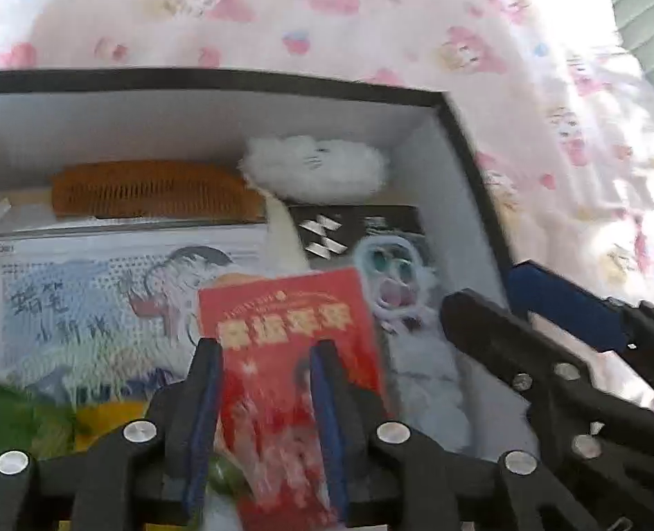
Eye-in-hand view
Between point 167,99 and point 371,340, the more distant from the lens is point 371,340.
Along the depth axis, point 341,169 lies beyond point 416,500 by 7.4 inches.
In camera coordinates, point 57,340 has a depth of 6.8 inches.
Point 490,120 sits 16.7 inches from the camera.
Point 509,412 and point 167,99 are 10.3 inches apart.
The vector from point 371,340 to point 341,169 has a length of 3.9 inches.
